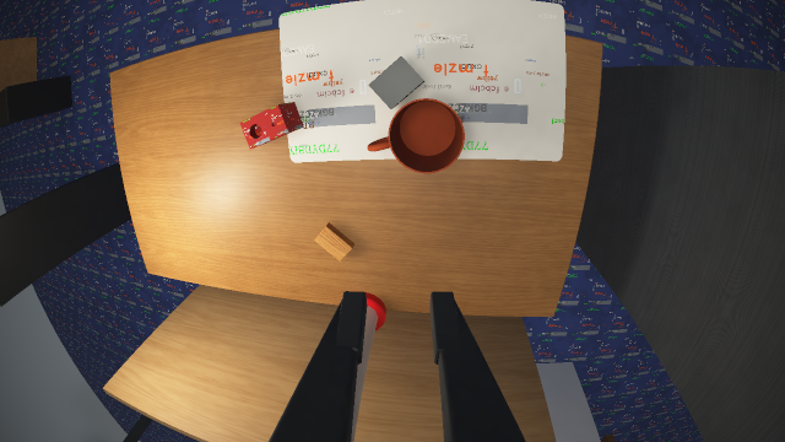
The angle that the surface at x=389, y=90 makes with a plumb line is 90°.
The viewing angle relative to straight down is 24°.
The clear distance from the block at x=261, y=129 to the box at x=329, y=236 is 17cm.
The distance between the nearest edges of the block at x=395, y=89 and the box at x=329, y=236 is 23cm.
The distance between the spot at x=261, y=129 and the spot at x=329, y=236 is 22cm.
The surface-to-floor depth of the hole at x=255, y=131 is 2cm.
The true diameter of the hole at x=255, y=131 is 2cm.
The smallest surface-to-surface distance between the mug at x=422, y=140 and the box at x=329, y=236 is 17cm.
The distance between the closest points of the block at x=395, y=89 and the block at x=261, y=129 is 13cm.
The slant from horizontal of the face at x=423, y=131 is 0°.
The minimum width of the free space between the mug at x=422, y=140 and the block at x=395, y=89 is 1cm.
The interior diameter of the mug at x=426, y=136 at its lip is 9cm.
